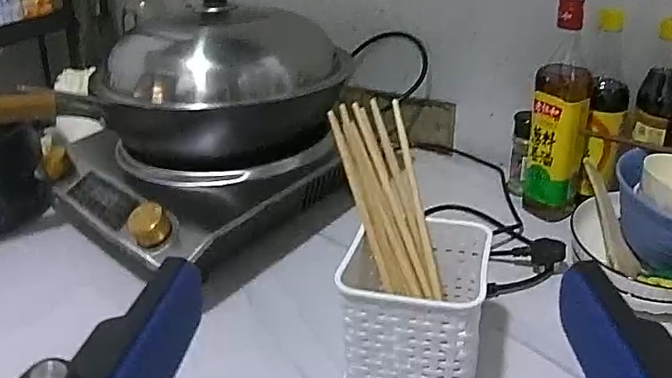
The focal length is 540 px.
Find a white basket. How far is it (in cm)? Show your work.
Pixel: (410, 354)
Edges: (342, 304), (479, 319)
Size in the image = √((479 - 342)² + (319 - 304)²) = 138 px
Actual size ≈ 9.1 cm
Depth = focal length × actual size / size in the image = 540 × 9.1 / 138 = 35.6 cm
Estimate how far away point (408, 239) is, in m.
0.402
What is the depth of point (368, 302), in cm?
33.5
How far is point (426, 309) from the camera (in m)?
0.325
